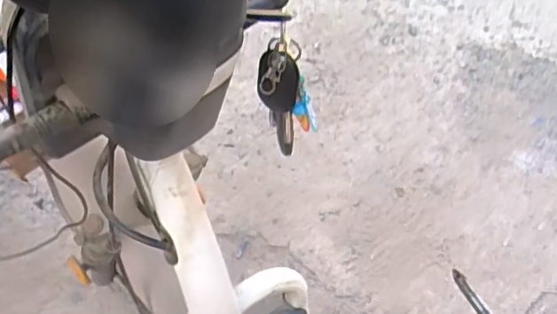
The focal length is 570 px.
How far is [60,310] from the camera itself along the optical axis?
1.012 metres

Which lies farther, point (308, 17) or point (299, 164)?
point (308, 17)

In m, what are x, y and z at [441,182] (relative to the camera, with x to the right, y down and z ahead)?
(0.356, 0.055, 1.235)

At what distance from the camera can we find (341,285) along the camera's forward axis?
108.4 centimetres

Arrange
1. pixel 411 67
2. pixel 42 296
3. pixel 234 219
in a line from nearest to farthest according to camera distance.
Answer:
pixel 42 296, pixel 234 219, pixel 411 67

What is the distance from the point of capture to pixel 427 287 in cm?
108.3

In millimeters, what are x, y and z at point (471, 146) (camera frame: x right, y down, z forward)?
(444, -23, 1300)

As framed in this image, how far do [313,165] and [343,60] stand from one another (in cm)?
34.7

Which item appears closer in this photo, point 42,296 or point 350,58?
point 42,296

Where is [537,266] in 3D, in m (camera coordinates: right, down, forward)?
(0.513, 0.217, 1.122)

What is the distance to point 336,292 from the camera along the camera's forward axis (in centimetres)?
107.3

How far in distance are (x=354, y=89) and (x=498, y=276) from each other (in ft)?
1.820

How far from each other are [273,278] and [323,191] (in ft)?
1.917

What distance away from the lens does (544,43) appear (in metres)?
1.538

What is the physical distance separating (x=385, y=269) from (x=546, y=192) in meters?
0.424

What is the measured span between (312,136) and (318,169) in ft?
0.331

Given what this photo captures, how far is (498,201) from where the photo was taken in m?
1.213

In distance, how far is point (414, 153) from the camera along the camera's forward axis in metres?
1.282

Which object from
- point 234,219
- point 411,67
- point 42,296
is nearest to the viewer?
point 42,296

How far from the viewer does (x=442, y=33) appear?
5.084 ft

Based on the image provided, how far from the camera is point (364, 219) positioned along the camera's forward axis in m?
1.175

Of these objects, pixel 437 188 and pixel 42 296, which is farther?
pixel 437 188

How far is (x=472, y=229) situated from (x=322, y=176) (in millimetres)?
330
